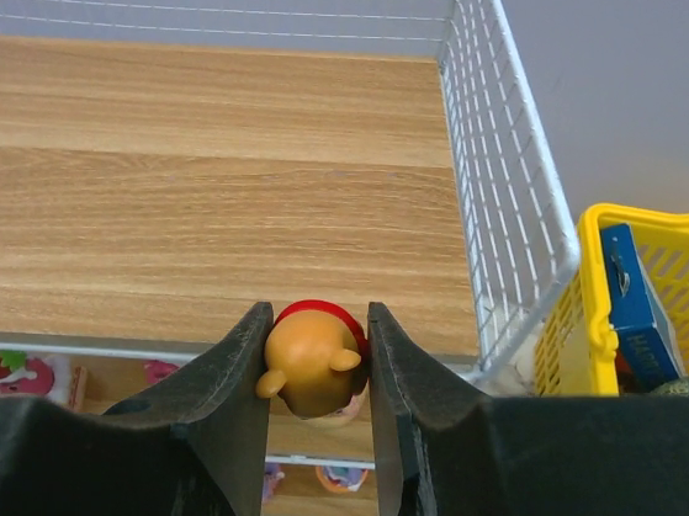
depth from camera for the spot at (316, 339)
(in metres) 0.111
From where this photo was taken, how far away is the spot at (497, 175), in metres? 0.173
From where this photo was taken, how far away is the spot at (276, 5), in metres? 0.262
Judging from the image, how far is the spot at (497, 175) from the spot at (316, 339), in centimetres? 9.9
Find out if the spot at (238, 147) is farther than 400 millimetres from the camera No
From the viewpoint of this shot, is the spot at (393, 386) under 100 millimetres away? Yes
